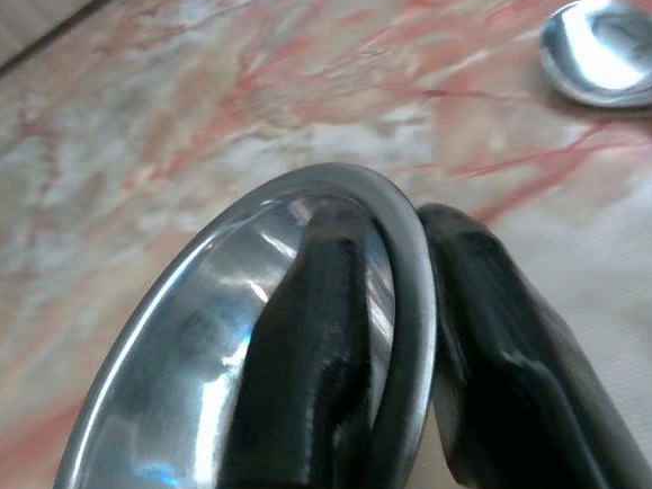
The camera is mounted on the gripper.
### Which is closest to the camera between the surface at x=134, y=118 and the bowl near x=178, y=332? Use a full sentence.
Measured from the camera, the closer of the surface at x=134, y=118 and the bowl near x=178, y=332 is the bowl near x=178, y=332.

### How far from the camera would you say the surface at x=78, y=132 is? Use a full sentence.
From where the picture was taken, the surface at x=78, y=132 is about 0.448 m away.

### How much distance lies between the surface at x=78, y=132 and the bowl near x=178, y=332, point to point? Use a full sentence.
A straight line from the surface at x=78, y=132 to the bowl near x=178, y=332 would be 0.374 m long.

### The surface at x=634, y=38: more than 0.1 m from the lens or not?
yep

